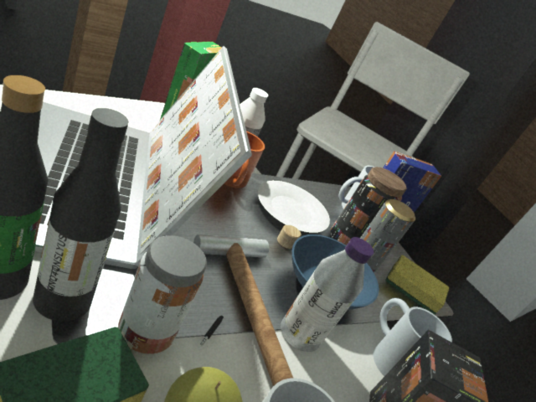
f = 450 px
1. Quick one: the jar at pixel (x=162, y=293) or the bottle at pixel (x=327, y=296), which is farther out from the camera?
bottle
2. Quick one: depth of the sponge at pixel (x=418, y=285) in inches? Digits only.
29.8
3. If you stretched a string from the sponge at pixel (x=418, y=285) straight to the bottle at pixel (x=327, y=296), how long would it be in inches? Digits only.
11.6
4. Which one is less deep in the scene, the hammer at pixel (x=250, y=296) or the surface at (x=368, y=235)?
hammer at pixel (x=250, y=296)
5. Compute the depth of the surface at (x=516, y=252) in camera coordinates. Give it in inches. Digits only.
81.5
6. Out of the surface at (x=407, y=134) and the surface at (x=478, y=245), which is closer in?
surface at (x=407, y=134)
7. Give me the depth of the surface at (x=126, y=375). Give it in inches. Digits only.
16.7
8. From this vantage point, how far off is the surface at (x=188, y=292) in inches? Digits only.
17.2
